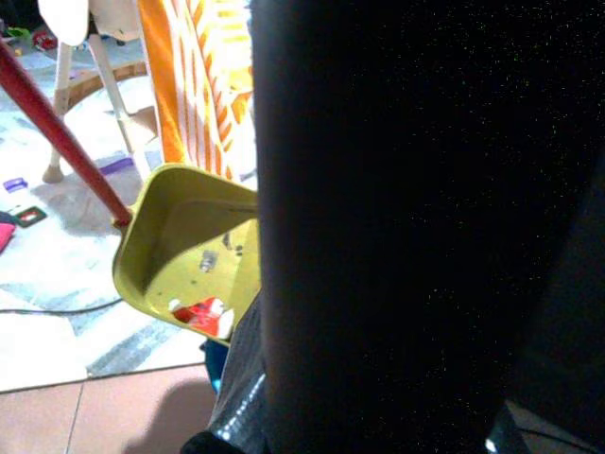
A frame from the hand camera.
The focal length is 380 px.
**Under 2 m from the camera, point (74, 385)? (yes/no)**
Yes.

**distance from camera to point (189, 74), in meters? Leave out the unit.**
0.93

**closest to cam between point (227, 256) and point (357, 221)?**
point (357, 221)

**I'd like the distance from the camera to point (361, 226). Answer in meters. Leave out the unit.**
0.05

